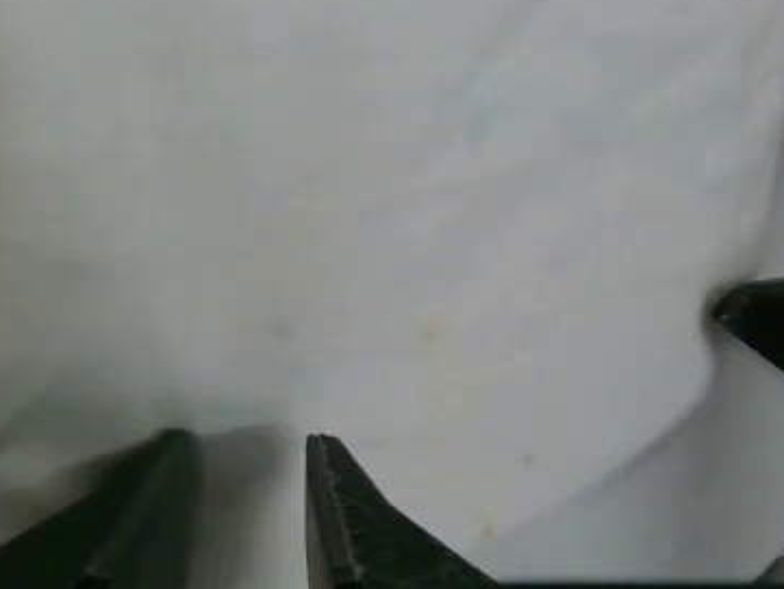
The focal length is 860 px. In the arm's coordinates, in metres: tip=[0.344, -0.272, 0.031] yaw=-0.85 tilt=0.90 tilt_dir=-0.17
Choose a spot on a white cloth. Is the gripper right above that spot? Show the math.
White cloth: at (355, 155)
Where the gripper would land: (208, 437)
Offset right in the image ~ 0.034 m
Offset up in the image ~ 0.048 m
Image right, in the arm's axes = (cos(yaw), sin(yaw)) = (cos(-0.85), sin(-0.85)) = (0.660, -0.751)
Image up, in the arm's axes = (-sin(yaw), cos(yaw)) = (0.751, 0.660)
Move = offset right * image right + offset up * image up = 0.034 * (0.660, -0.751) + 0.048 * (0.751, 0.660) = (0.058, 0.006) m
Goal = tip + move = (0.344, -0.272) + (0.058, 0.006) = (0.402, -0.266) m
Length of the move = sqrt(0.058**2 + 0.006**2) = 0.058 m
Lined up (within 0.02 m)? 0.058 >= 0.02, so no
